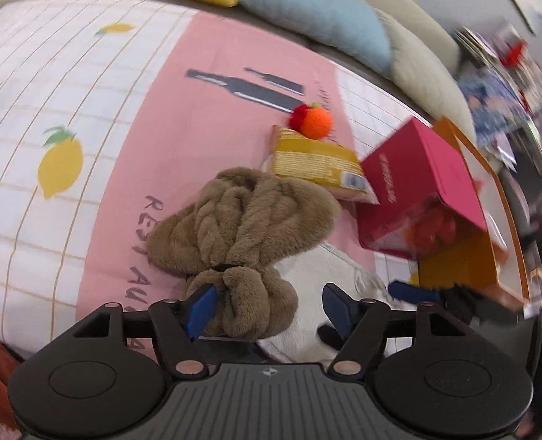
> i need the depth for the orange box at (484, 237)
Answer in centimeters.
Approximately 24.9 centimeters.
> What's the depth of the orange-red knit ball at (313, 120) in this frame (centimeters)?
Approximately 31.4 centimeters.
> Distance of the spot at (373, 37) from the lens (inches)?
Approximately 20.5 inches.
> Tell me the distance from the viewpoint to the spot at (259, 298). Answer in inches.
Approximately 5.9 inches.
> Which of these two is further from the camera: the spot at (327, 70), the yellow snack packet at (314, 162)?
The spot at (327, 70).
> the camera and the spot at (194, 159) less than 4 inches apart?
No.
